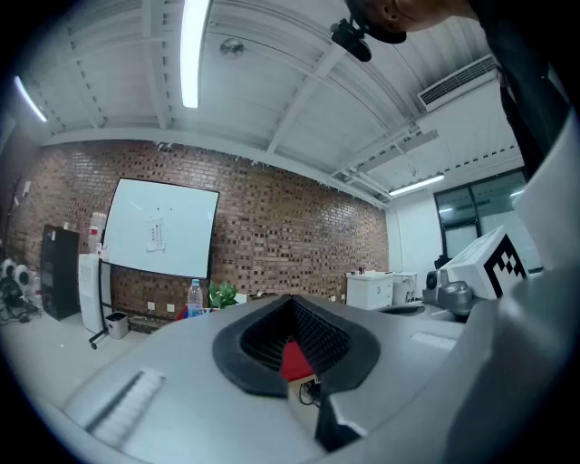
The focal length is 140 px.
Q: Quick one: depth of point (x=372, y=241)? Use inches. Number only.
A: 117.1
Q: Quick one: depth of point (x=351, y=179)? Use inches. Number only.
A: 104.1
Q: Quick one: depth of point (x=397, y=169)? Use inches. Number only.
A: 94.3
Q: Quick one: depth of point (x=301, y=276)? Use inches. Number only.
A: 77.4
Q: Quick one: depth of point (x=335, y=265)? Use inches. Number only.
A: 90.9
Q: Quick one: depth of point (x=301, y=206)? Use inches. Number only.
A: 85.7
